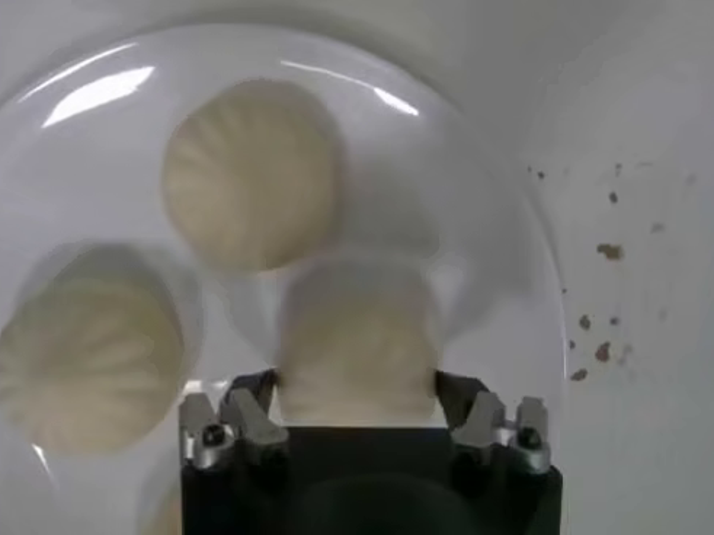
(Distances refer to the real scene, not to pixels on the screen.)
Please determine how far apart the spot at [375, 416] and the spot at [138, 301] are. 12.3 cm.
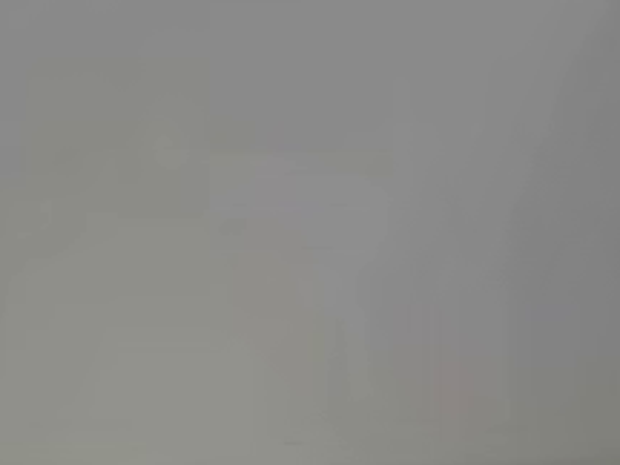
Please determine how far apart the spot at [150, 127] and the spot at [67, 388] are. 19.5 cm.
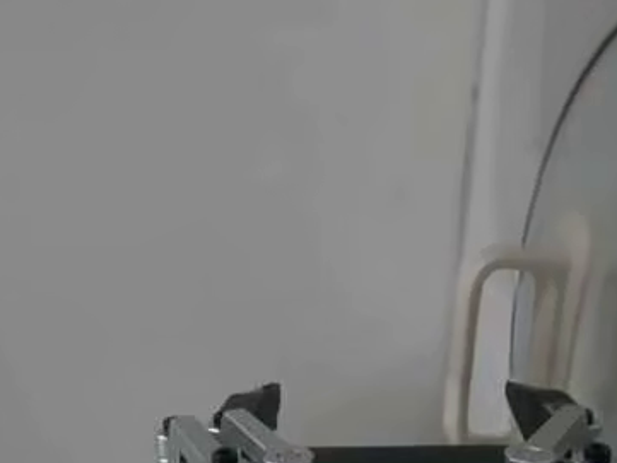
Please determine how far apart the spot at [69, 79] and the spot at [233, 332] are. 32.7 cm.
